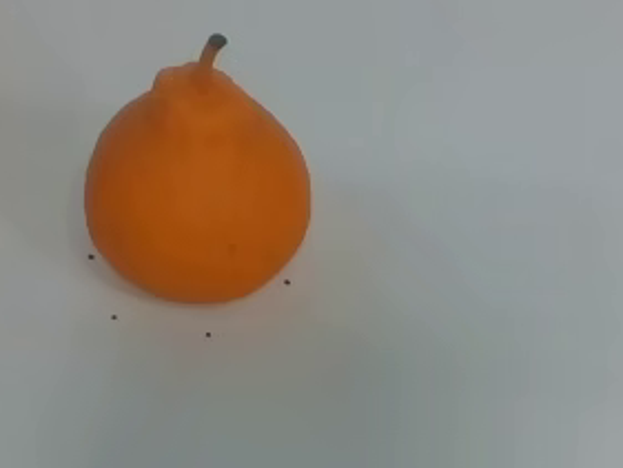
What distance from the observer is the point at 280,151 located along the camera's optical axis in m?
0.480

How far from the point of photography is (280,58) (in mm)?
605

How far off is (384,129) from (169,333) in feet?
0.466

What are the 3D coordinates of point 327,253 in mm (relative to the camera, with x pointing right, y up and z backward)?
(6, -8, -517)

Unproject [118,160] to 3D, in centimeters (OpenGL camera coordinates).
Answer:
(-6.8, 2.6, -47.2)

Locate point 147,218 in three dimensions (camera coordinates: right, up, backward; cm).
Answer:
(-5.7, 0.6, -46.5)

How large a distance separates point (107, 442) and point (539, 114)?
24.2 cm

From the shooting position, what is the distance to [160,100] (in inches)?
18.36

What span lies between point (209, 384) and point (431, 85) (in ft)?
0.627

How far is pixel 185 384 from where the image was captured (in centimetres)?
46.9

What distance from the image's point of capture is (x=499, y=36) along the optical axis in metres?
0.617

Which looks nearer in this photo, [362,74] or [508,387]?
[508,387]

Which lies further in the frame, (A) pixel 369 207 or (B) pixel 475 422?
(A) pixel 369 207

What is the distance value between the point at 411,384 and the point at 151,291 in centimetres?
10.2

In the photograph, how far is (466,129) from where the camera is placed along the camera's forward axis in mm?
571

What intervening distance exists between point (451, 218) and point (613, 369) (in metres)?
0.091

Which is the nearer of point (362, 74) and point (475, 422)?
point (475, 422)

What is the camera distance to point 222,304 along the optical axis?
49.7 centimetres

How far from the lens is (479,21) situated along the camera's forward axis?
62.5 cm

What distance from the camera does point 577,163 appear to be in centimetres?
55.7

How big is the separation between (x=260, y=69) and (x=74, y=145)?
93 millimetres
